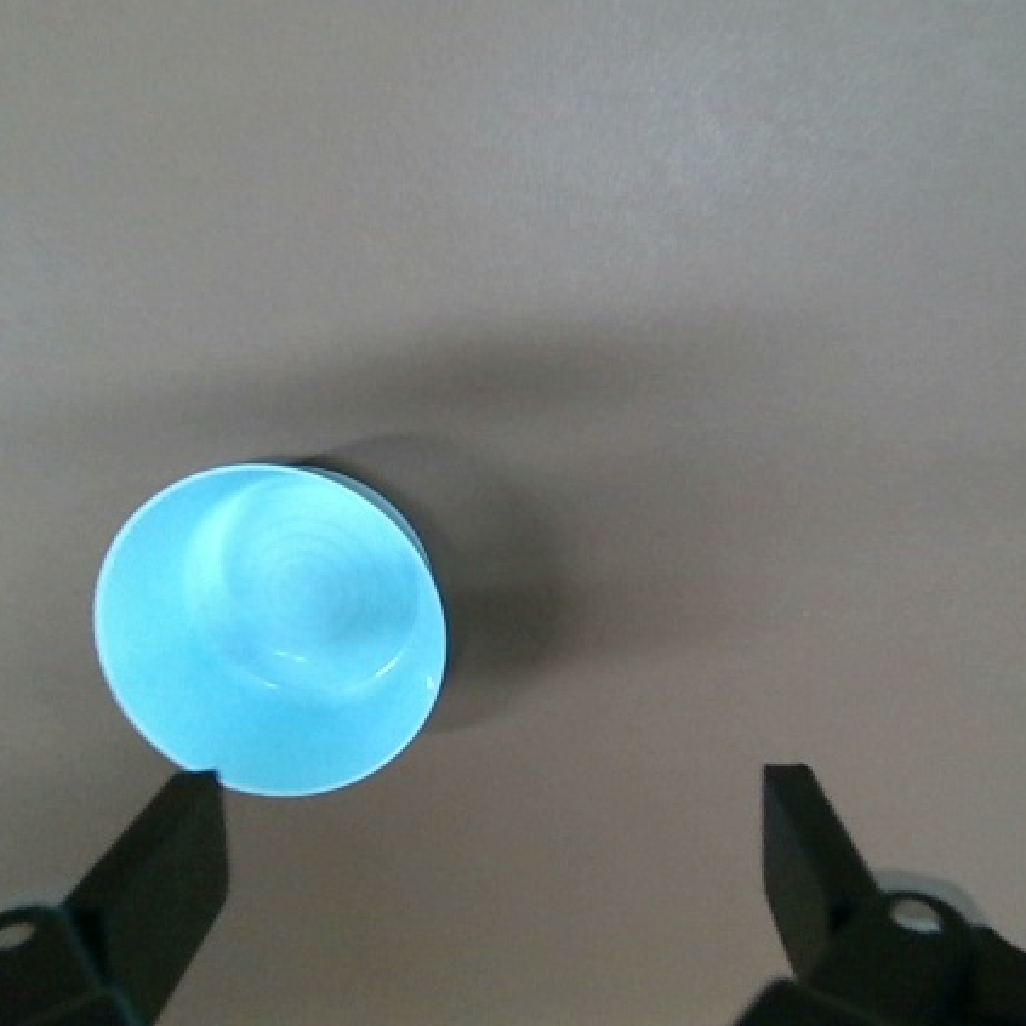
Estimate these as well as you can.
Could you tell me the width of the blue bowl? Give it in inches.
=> 4.7 in
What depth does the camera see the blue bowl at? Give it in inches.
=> 14.3 in
